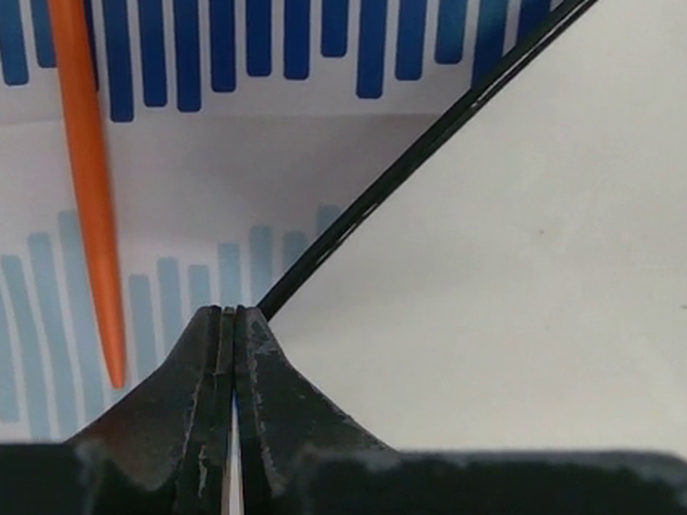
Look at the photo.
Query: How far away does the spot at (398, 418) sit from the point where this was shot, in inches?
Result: 8.1 in
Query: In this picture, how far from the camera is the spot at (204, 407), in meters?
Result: 0.090 m
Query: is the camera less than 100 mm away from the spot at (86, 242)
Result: no
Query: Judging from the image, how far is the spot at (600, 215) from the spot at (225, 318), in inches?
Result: 3.8 in
